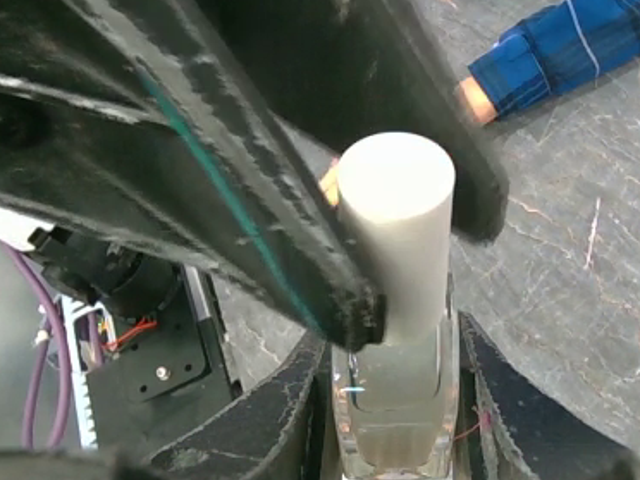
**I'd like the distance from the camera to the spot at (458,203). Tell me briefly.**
Estimated at 106 millimetres.

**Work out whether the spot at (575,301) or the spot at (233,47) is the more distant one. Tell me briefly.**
I'd go with the spot at (575,301).

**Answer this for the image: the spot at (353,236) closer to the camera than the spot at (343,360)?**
yep

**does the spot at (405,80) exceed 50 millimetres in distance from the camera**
yep

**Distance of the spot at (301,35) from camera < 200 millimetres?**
yep

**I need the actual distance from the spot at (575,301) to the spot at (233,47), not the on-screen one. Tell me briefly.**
Somewhere around 439 millimetres.

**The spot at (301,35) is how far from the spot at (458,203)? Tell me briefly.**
It comes to 38 millimetres.

